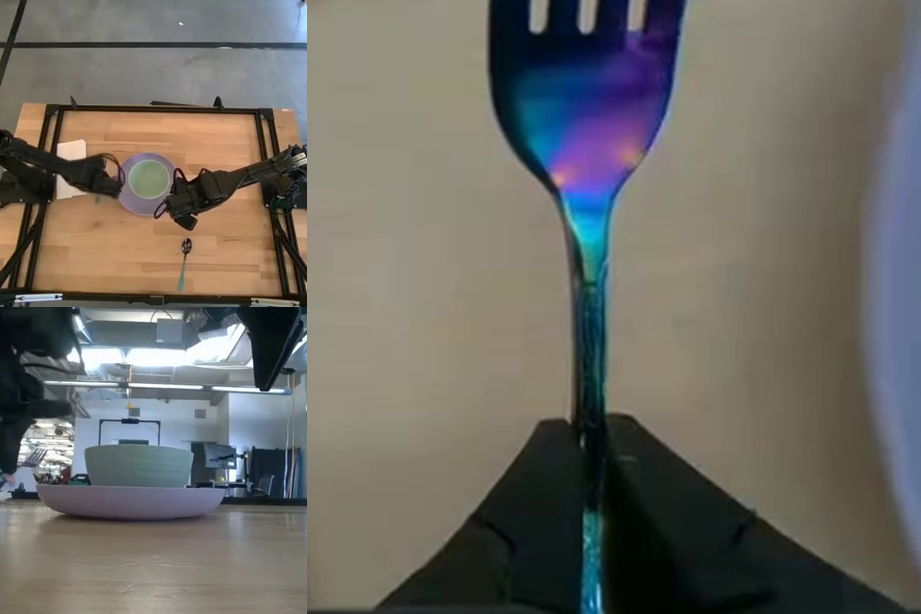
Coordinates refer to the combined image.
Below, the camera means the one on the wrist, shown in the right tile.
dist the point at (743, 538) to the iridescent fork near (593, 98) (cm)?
roughly 5.7 centimetres

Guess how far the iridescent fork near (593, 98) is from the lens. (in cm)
roughly 9.9 centimetres

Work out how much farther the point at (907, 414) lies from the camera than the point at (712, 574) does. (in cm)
roughly 10.8 centimetres

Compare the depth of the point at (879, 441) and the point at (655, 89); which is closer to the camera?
the point at (655, 89)

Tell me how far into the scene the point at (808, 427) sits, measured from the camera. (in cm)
roughly 17.4 centimetres

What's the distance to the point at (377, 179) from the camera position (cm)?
roughly 16.6 centimetres

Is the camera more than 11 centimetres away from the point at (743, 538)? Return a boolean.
false

